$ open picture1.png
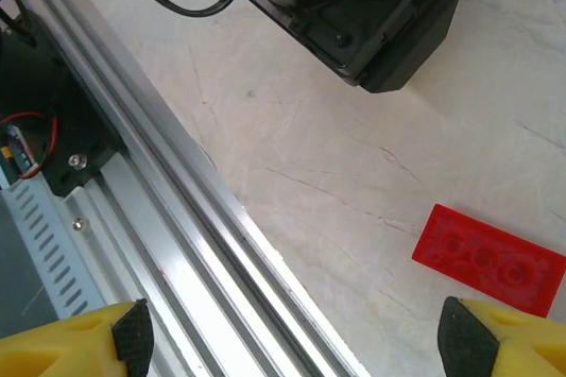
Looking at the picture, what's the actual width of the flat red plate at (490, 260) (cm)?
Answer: 3.1 centimeters
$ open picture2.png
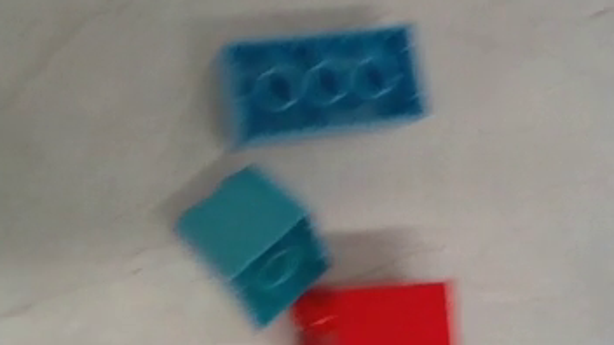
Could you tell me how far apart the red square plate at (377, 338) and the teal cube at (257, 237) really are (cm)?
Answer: 4.6 centimeters
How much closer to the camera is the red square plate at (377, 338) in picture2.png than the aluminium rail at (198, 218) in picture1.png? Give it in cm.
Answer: 9.3 centimeters
